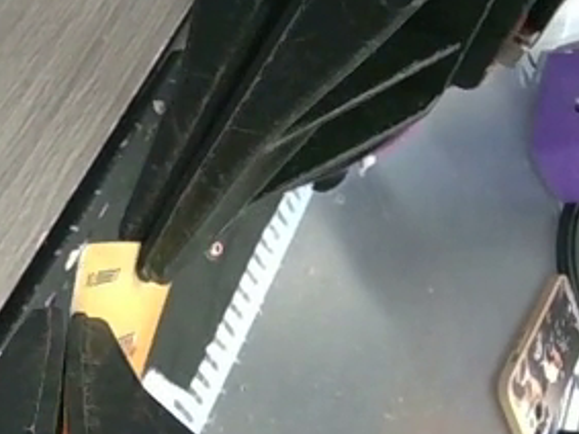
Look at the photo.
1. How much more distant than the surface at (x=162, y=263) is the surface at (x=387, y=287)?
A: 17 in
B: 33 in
A
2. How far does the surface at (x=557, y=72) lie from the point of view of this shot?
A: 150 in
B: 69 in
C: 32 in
C
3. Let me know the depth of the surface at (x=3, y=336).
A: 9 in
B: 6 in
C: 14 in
C
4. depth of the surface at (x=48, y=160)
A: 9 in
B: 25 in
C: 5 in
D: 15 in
D
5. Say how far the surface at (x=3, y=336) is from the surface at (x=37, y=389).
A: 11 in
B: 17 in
A
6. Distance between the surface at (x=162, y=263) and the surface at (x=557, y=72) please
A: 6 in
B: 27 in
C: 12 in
B
